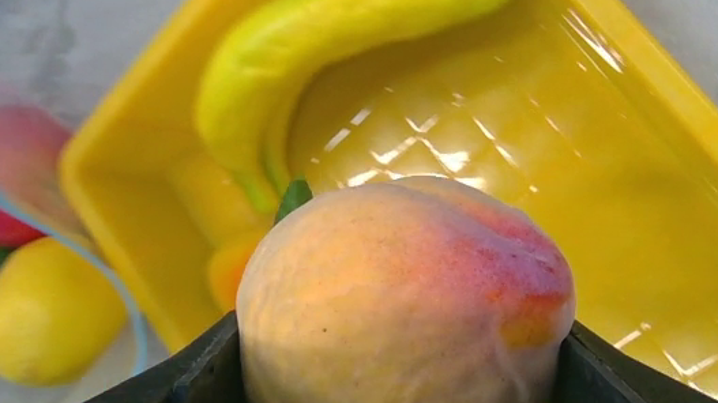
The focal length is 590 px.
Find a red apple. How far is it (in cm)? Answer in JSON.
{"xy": [6, 139], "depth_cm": 29.1}
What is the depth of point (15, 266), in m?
0.281
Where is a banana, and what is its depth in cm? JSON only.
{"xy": [387, 0], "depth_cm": 22.7}
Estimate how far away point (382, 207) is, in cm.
11.7
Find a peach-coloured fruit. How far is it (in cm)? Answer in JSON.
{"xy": [408, 289], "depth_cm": 10.6}
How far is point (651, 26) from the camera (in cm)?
25.4
